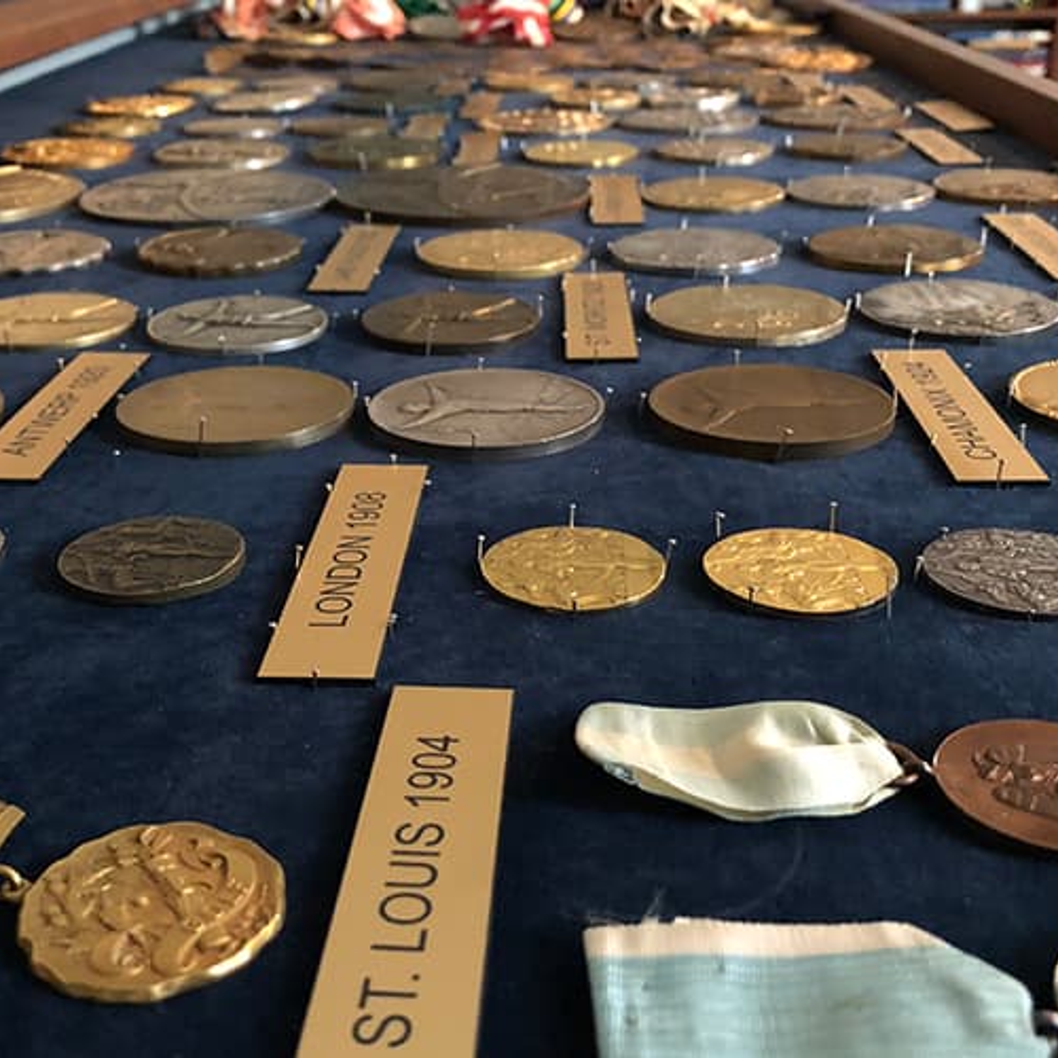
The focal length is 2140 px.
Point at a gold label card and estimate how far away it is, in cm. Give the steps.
Location: (348, 576)
Edge pixels: (305, 678), (394, 464)
Apparent span = √((394 - 305)² + (678 - 464)²) = 232 px
Actual span ≈ 4.2 cm
Distance from the camera = focal length × actual span / apparent span = 2140 × 4.2 / 232 = 38.7 cm
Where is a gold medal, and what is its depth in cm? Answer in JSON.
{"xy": [89, 902], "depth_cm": 31.1}
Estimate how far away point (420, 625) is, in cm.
37.8
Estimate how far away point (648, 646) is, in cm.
37.0
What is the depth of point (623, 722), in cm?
34.4
